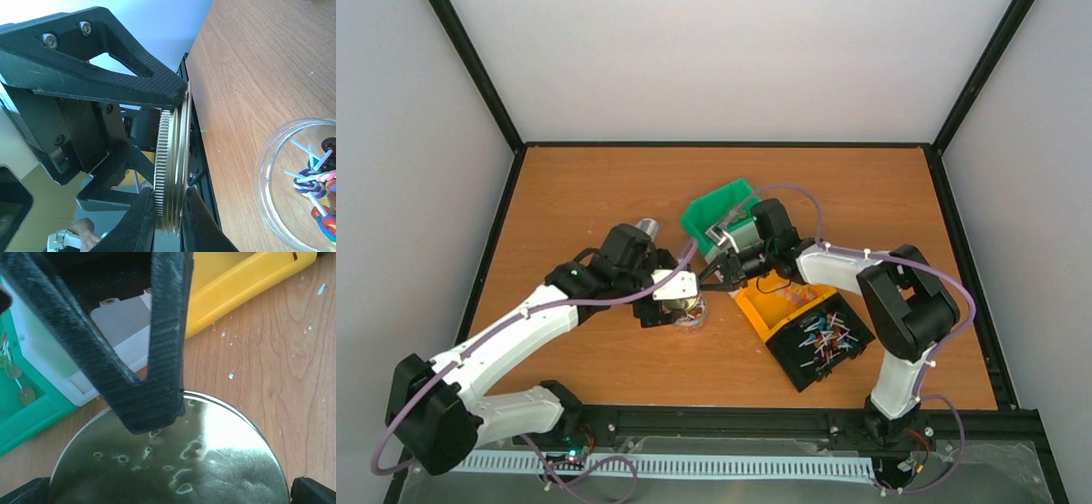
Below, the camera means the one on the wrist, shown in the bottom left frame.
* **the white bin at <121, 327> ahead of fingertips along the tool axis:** 22cm
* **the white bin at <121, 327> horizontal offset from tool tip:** left by 6cm
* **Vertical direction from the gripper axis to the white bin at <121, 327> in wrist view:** up
